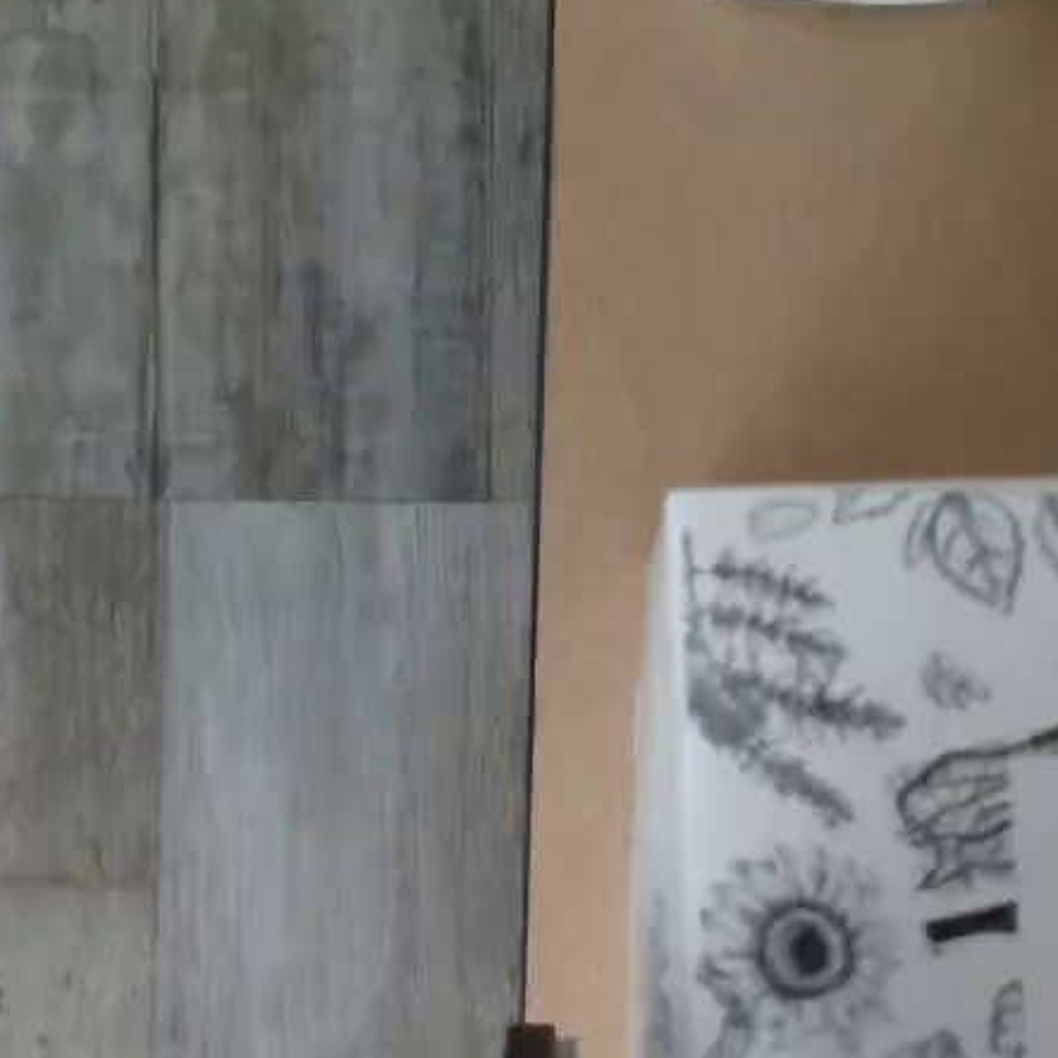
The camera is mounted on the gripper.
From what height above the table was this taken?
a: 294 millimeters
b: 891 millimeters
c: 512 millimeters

a

